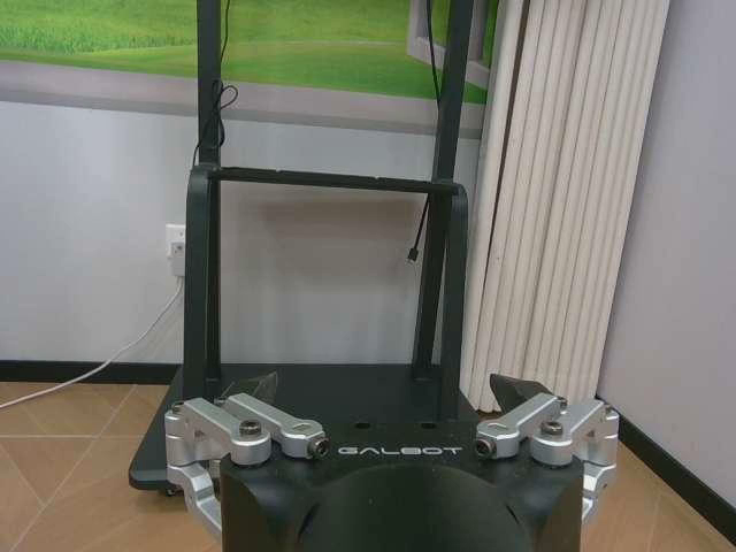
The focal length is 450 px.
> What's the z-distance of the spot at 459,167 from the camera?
Close to 113.8cm.
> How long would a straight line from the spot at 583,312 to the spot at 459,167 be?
Close to 47.7cm.
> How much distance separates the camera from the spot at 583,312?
The camera is 112.0cm from the spot at 583,312.
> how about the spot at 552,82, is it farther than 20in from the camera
Yes
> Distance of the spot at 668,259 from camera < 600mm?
No
